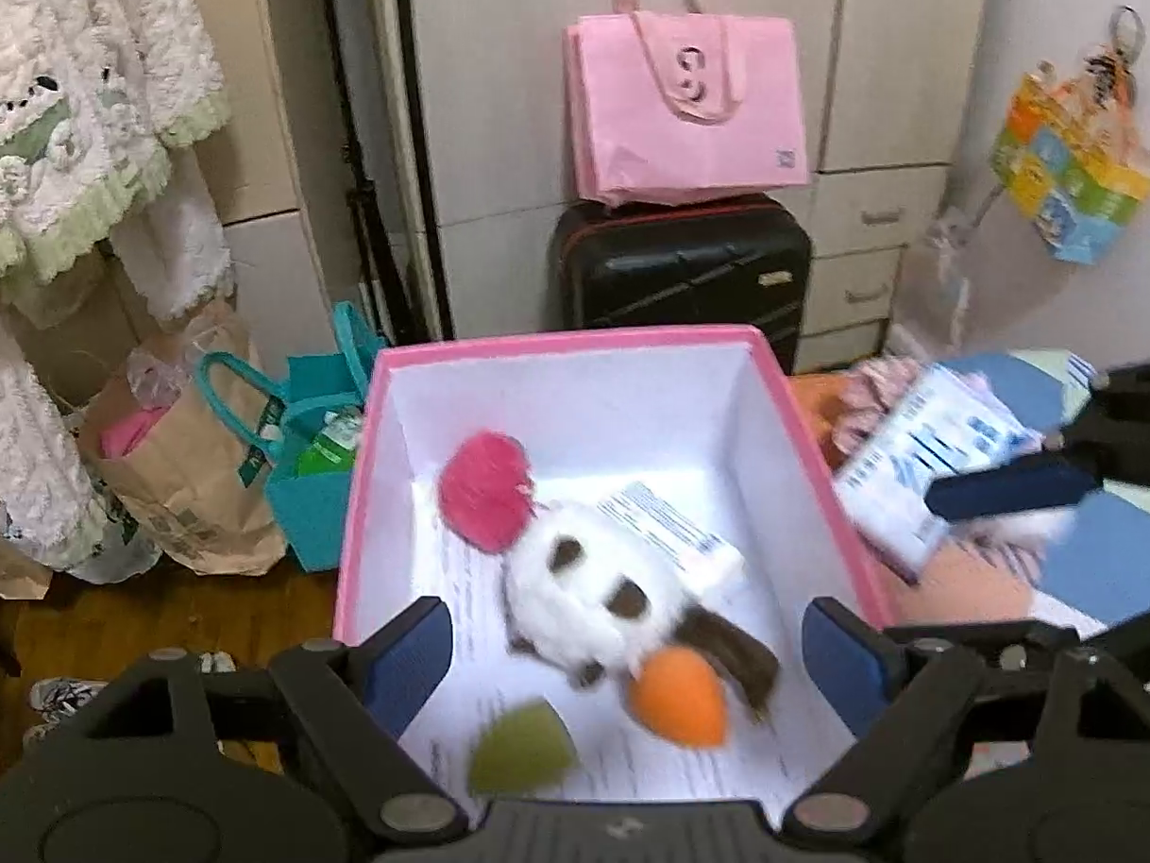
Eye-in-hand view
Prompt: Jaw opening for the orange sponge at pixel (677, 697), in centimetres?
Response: 4.3 centimetres.

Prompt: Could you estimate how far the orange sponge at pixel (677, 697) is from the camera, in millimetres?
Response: 300 millimetres.

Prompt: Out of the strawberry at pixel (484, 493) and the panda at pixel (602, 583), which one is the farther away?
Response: The strawberry.

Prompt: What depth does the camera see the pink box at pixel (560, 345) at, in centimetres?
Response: 36.6 centimetres.

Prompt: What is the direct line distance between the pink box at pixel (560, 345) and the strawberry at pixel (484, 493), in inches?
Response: 3.5 inches.

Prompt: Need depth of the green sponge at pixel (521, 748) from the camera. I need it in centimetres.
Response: 28.2 centimetres.

